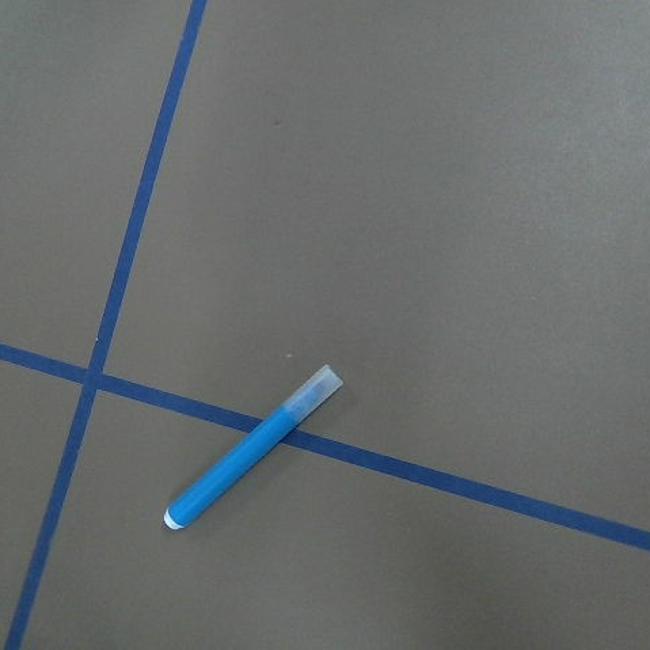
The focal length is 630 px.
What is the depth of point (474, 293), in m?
0.367
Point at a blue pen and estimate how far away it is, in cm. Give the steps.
Pixel: (318, 388)
Edge pixels: (167, 525), (335, 373)
Apparent size = √((335 - 167)² + (525 - 373)²) = 227 px
True size ≈ 13.3 cm
Distance = focal length · true size / apparent size = 630 · 13.3 / 227 = 36.9 cm
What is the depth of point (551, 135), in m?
0.371
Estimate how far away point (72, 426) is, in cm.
39.5
